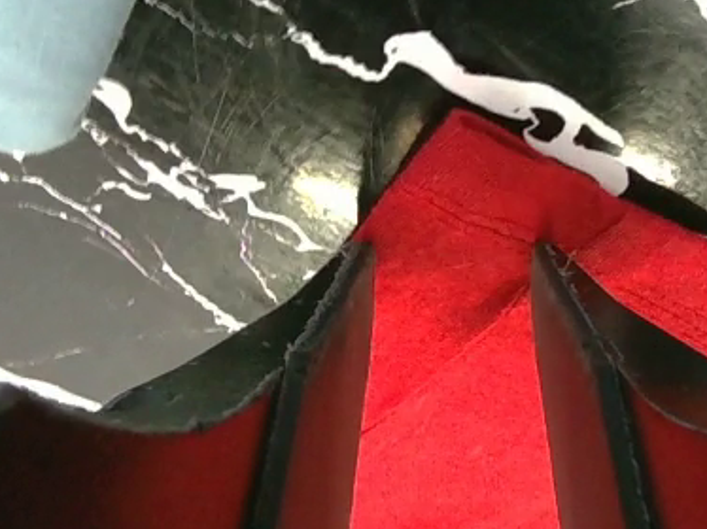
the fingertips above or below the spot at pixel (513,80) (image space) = below
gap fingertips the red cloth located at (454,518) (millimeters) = 100
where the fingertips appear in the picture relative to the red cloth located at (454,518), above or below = above
